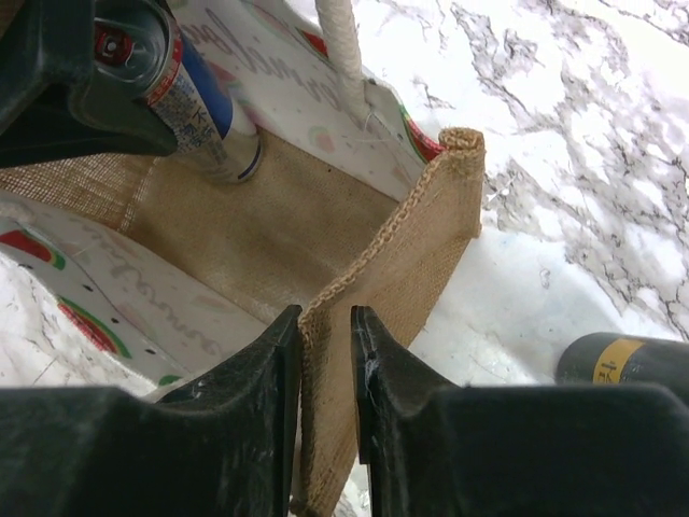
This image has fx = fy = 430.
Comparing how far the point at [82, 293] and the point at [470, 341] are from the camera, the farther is the point at [470, 341].
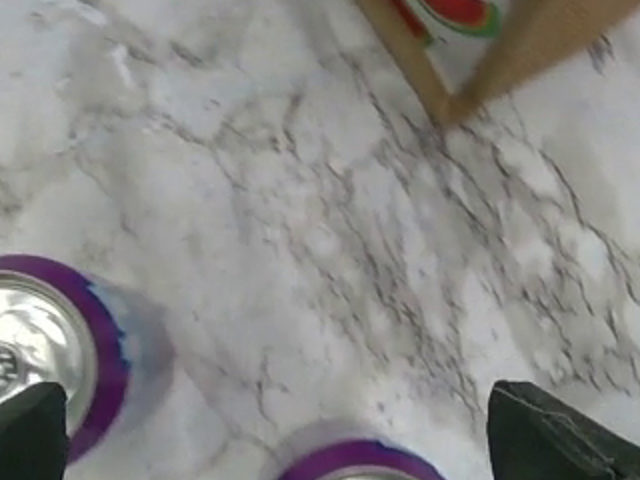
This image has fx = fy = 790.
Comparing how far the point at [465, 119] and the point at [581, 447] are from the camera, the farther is the point at [465, 119].
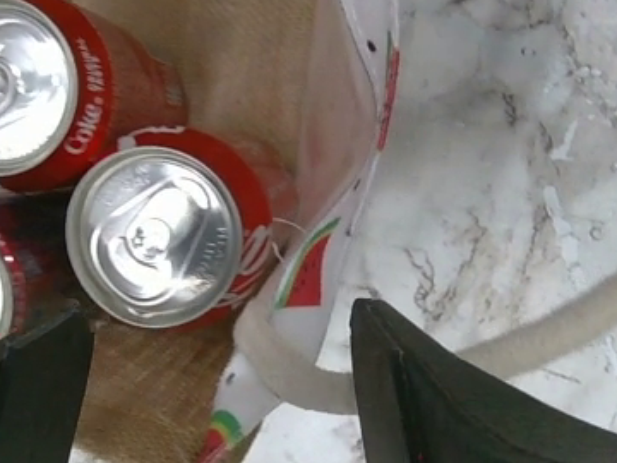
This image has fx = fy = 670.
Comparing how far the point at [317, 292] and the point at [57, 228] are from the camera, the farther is the point at [57, 228].
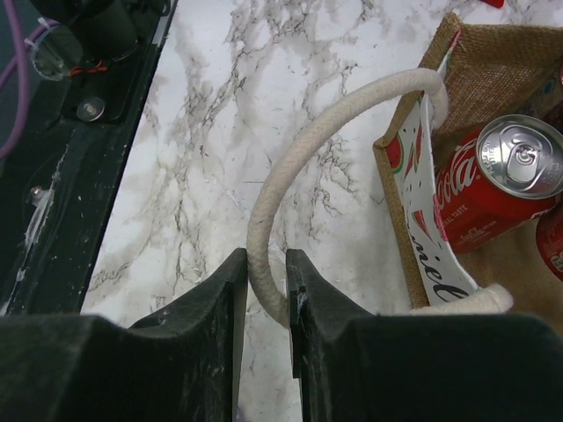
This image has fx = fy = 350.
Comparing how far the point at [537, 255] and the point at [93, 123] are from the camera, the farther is the point at [93, 123].
